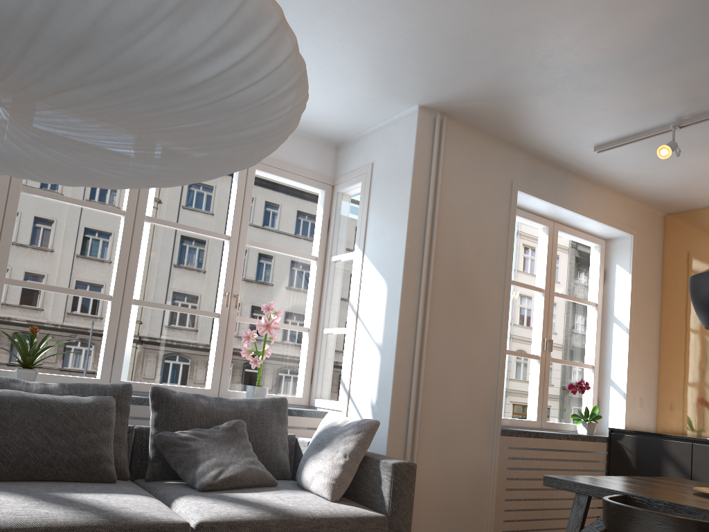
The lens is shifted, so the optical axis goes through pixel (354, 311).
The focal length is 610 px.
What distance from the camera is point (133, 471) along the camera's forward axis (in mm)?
3166

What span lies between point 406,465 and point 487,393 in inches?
51.9

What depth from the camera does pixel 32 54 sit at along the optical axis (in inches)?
40.1

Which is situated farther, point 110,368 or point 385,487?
point 110,368

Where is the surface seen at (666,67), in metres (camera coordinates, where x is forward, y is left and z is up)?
(3.18, -1.62, 1.27)

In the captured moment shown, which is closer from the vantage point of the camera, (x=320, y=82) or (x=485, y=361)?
(x=320, y=82)

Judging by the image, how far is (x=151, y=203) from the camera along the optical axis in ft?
87.4

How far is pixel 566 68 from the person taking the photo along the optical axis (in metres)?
3.29

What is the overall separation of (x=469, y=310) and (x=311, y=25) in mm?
1972

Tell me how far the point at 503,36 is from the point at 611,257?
280cm

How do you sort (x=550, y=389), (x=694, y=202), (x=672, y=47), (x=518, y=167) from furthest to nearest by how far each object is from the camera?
(x=550, y=389), (x=694, y=202), (x=518, y=167), (x=672, y=47)

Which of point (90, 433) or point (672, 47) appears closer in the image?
point (90, 433)

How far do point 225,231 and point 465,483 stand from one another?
5195cm

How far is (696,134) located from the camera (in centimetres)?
388

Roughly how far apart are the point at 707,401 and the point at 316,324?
10.5 ft

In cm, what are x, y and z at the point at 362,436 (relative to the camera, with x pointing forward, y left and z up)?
(307, -4, -62)

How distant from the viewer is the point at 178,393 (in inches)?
130

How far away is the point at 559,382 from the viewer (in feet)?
159

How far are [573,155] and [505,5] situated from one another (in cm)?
182

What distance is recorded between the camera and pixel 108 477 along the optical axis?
2.78 meters

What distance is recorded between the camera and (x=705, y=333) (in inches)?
196

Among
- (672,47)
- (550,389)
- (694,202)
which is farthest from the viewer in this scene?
(550,389)

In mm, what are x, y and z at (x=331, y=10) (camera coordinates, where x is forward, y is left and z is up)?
(2990, 113, 1474)
